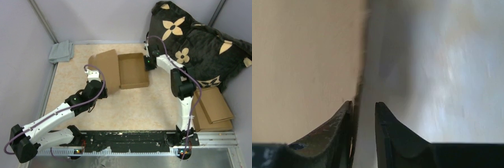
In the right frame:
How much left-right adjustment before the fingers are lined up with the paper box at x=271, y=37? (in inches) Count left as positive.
+2.6
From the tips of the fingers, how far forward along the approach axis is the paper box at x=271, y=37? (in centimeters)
4.7
